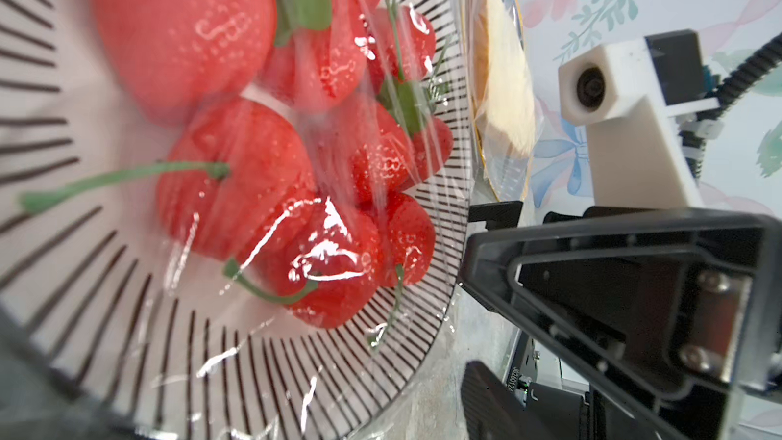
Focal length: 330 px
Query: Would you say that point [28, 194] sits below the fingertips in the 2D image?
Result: No
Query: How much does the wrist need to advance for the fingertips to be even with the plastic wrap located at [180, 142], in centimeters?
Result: ~1 centimetre
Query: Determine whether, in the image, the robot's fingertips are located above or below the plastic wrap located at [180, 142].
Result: Below
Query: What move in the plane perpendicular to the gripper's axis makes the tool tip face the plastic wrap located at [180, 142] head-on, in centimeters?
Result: Left: 4 centimetres; up: 6 centimetres
